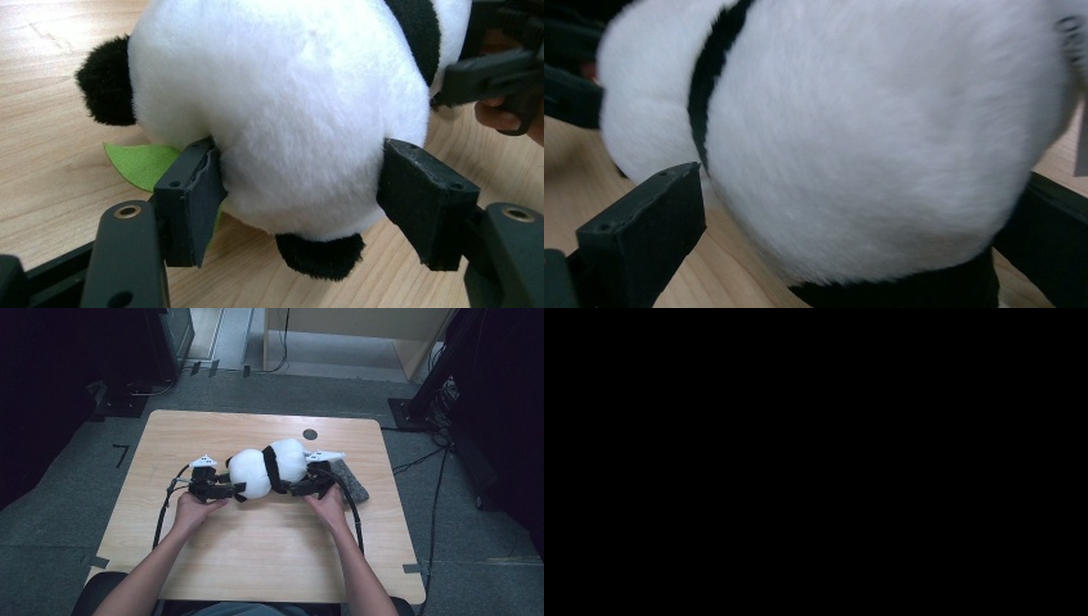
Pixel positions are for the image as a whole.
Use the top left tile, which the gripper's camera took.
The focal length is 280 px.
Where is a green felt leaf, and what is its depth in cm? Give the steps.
Pixel: (137, 165)
Edge pixels: (141, 189), (142, 145)
Size in the image = √((142 − 141)² + (189 − 145)²) = 44 px
True size ≈ 2.1 cm
Depth = focal length × true size ÷ size in the image = 280 × 2.1 ÷ 44 = 13.4 cm
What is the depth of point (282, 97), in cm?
9.4
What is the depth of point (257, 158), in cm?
10.1
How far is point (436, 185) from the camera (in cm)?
6.5
